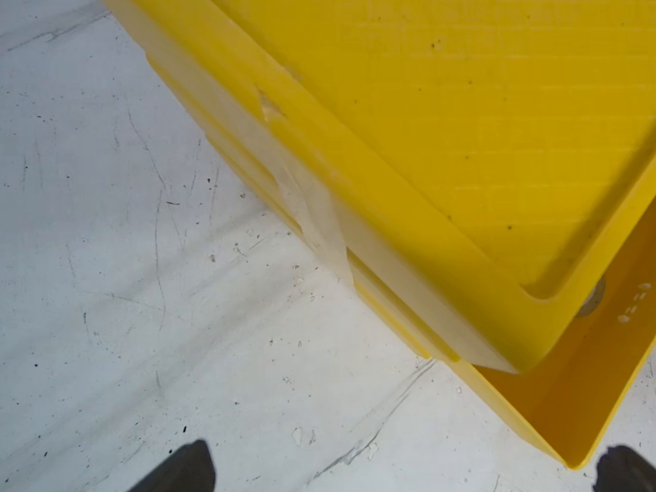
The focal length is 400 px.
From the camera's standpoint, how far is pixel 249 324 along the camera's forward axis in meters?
0.328

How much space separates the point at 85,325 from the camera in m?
0.342

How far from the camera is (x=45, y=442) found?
0.326 m

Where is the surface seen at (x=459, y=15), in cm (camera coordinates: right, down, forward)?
(4.1, -6.7, 11.9)

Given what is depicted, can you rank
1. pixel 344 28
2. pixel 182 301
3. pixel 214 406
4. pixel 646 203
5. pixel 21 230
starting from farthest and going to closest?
1. pixel 21 230
2. pixel 182 301
3. pixel 214 406
4. pixel 344 28
5. pixel 646 203

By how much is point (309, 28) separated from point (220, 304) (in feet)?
0.812

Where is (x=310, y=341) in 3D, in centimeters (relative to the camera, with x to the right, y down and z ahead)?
(-1.0, 6.9, 32.0)

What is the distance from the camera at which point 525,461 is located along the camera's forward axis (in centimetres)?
28.1

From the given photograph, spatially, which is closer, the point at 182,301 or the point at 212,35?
the point at 212,35

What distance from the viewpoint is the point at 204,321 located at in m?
0.333

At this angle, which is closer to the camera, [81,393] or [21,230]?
[81,393]

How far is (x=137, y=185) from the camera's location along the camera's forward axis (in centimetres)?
36.4

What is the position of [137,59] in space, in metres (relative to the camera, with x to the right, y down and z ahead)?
(-0.160, -0.154, 0.392)

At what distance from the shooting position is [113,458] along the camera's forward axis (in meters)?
0.318

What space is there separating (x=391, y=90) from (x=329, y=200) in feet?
0.115

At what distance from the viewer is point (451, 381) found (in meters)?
0.300

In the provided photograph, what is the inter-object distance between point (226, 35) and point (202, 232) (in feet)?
0.798

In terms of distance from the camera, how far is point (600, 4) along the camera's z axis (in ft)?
0.377

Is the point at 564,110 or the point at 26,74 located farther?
the point at 26,74

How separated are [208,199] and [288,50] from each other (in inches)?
9.81

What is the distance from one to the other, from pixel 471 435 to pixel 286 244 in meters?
0.201

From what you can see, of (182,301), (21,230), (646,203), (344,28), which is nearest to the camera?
(646,203)

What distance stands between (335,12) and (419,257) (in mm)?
74
